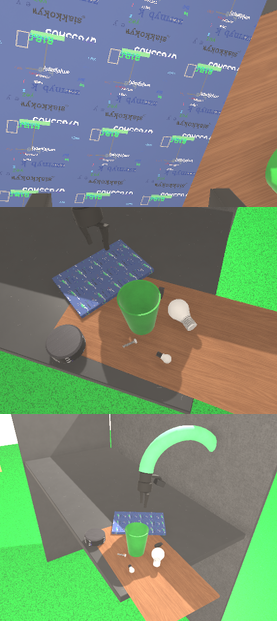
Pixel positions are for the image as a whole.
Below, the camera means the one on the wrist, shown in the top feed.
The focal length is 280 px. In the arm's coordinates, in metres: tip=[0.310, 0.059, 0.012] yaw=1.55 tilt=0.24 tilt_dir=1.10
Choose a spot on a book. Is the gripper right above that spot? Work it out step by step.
Book: at (100, 85)
Going straight down, the gripper lands at: (89, 114)
Offset right in the picture ≈ 0.008 m
Offset up in the picture ≈ 0.018 m
Picture right, in the arm's axes = (cos(yaw), sin(yaw)) = (cos(1.55), sin(1.55)) = (0.021, 1.000)
Picture up, in the arm's axes = (-sin(yaw), cos(yaw)) = (-1.000, 0.021)
Move = offset right × picture right + offset up × picture up = 0.008 × (0.021, 1.000) + 0.018 × (-1.000, 0.021) = (-0.018, 0.008) m
Goal = tip + move = (0.310, 0.059) + (-0.018, 0.008) = (0.292, 0.067) m
Length of the move = √((-0.018)² + 0.008²) = 0.01970 m
Lined up (within 0.02 m)? 0.01970 < 0.02, so yes
